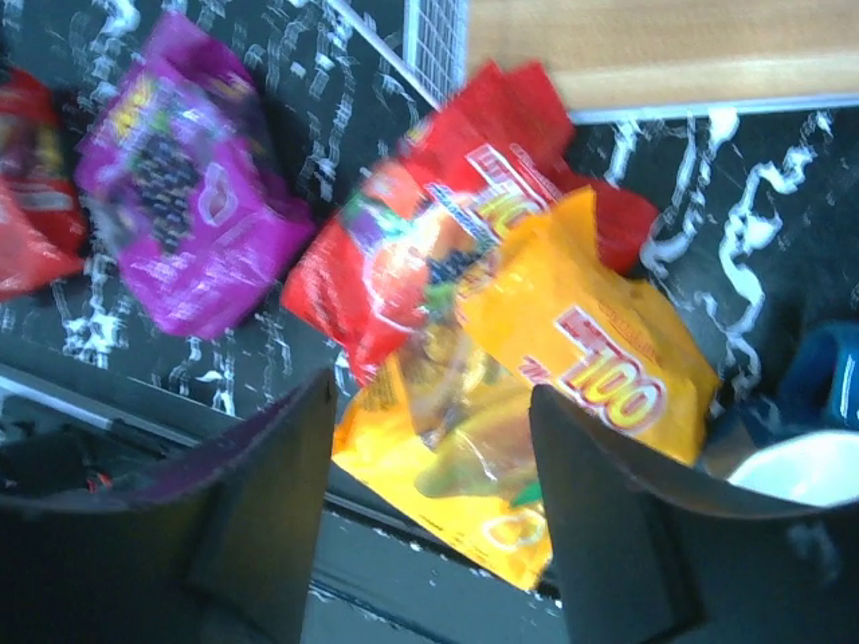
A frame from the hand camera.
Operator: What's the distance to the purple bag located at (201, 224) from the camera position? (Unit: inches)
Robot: 12.9 inches
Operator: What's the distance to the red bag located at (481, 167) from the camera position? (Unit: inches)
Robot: 10.3 inches
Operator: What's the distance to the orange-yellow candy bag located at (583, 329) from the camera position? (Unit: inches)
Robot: 8.9 inches
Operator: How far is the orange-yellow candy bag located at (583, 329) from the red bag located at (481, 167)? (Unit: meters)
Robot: 0.098 meters
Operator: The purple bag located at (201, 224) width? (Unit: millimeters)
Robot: 131 millimeters
